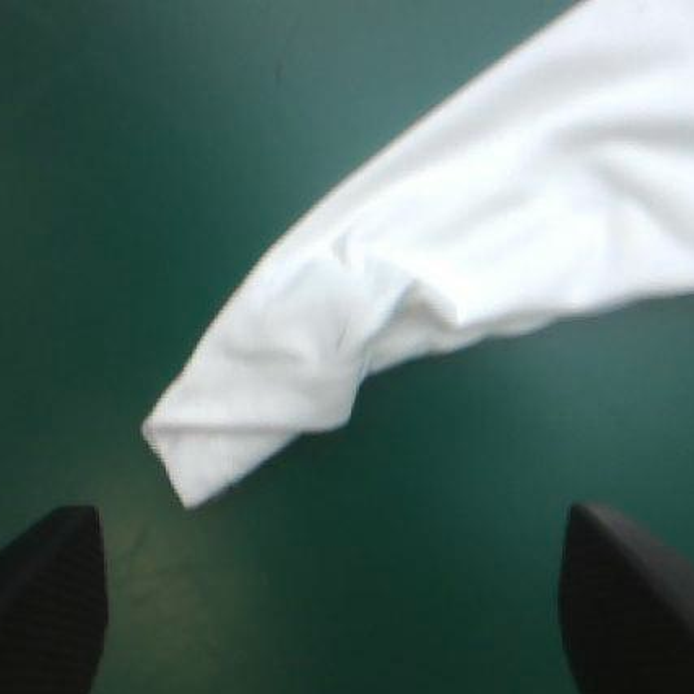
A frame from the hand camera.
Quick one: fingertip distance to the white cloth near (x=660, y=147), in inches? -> Around 7.4 in to the white cloth near (x=660, y=147).
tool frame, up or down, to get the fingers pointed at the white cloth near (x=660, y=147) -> Shift up.
